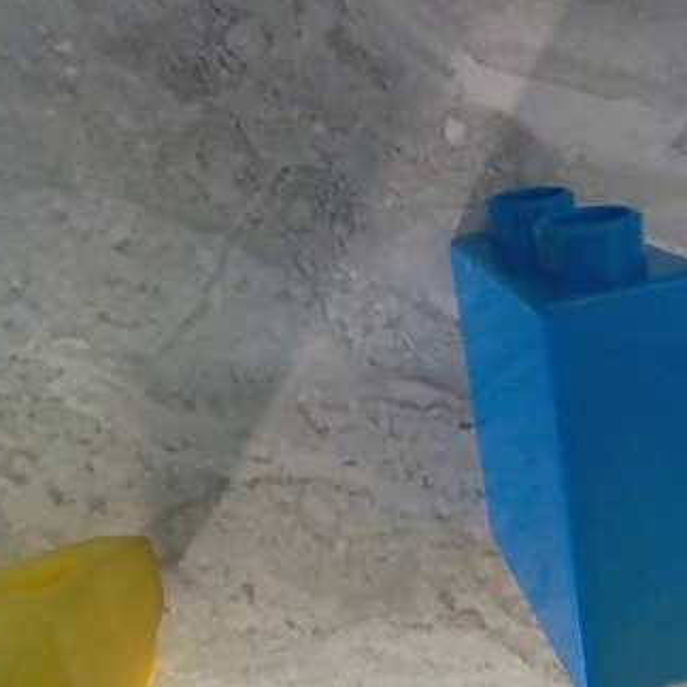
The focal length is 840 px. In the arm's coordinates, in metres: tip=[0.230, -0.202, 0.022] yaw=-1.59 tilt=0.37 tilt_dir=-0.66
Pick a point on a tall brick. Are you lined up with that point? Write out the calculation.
Tall brick: pixel (598, 466)
Where the gripper would land: (423, 542)
Error right in the picture: about 0.009 m
Error up in the picture: about 0.021 m
Picture right, in the arm's axes = (cos(yaw), sin(yaw)) = (cos(-1.59), sin(-1.59)) = (-0.019, -1.000)
Picture up, in the arm's axes = (-sin(yaw), cos(yaw)) = (1.000, -0.019)
Move = error right * picture right + error up * picture up = 0.009 * (-0.019, -1.000) + 0.021 * (1.000, -0.019) = (0.021, -0.009) m
New position = tip + move = (0.230, -0.202) + (0.021, -0.009) = (0.251, -0.211) m
Length of the move = sqrt(0.021^2 + (-0.009)^2) = 0.023 m
Lined up (within 0.02 m)? 0.023 >= 0.02, so no
